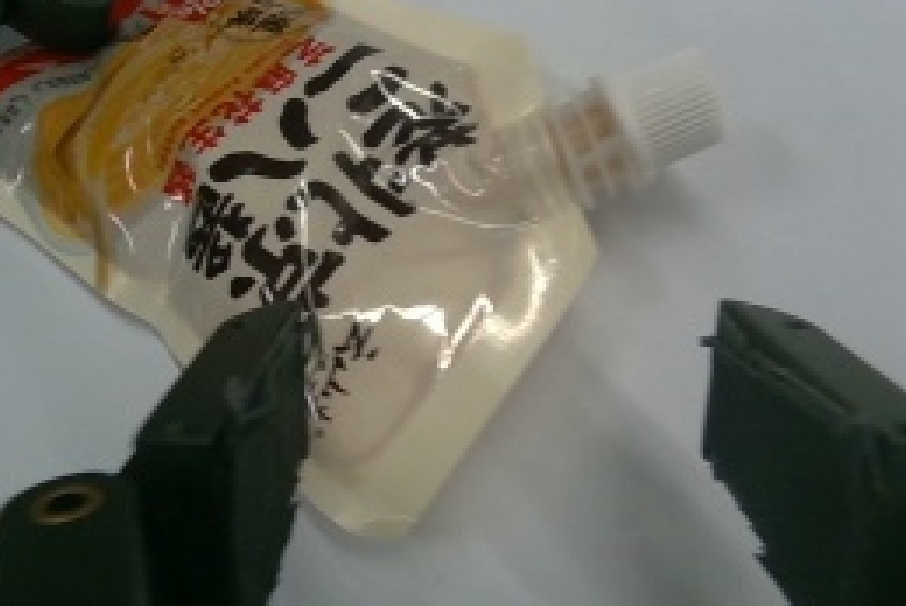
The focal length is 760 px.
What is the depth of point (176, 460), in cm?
6.7
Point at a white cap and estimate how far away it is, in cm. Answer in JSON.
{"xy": [662, 96], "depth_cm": 13.5}
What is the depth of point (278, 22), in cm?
16.2
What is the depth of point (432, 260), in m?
0.131
